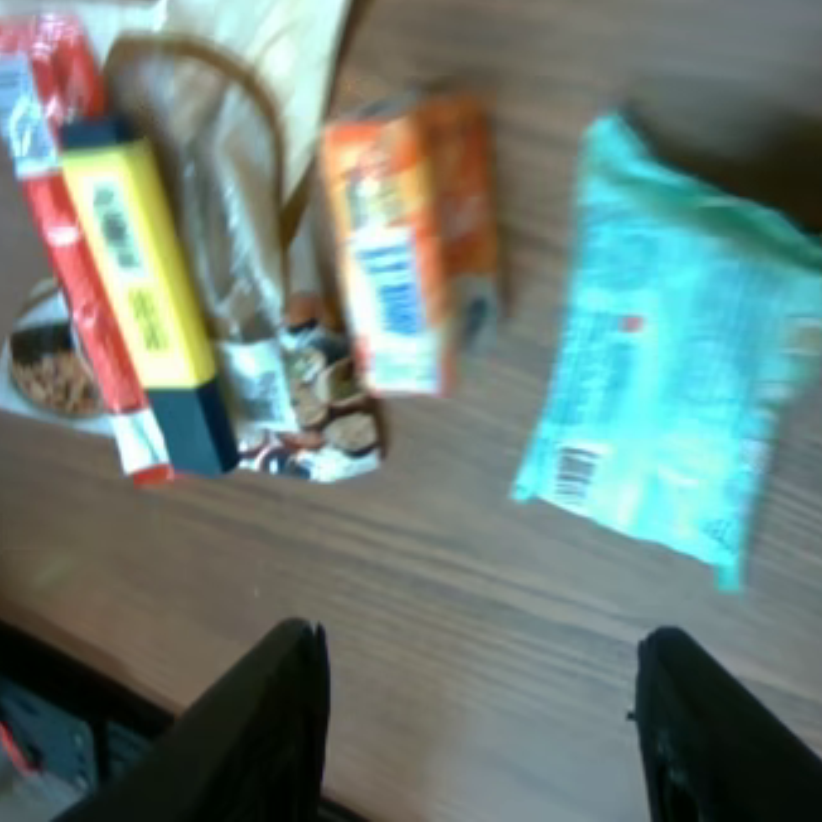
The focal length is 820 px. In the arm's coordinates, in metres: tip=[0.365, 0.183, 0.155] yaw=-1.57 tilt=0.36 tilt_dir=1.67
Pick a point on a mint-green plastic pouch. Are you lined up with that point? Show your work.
Mint-green plastic pouch: at (717, 296)
Going straight down, the gripper lands at: (679, 283)
Gap right in the image ~ 0.010 m
Gap up in the image ~ -0.002 m
Image right, in the arm's axes = (cos(yaw), sin(yaw)) = (cos(-1.57), sin(-1.57)) = (0.001, -1.000)
Image up, in the arm's axes = (-sin(yaw), cos(yaw)) = (1.000, 0.001)
Move = gap right * image right + gap up * image up = 0.010 * (0.001, -1.000) + (-0.002) * (1.000, 0.001) = (-0.002, -0.010) m
Target = tip + move = (0.365, 0.183) + (-0.002, -0.010) = (0.363, 0.173) m
Distance to move = sqrt((-0.002)**2 + (-0.010)**2) = 0.010 m
Lined up (within 0.02 m)? 0.010 < 0.02, so yes
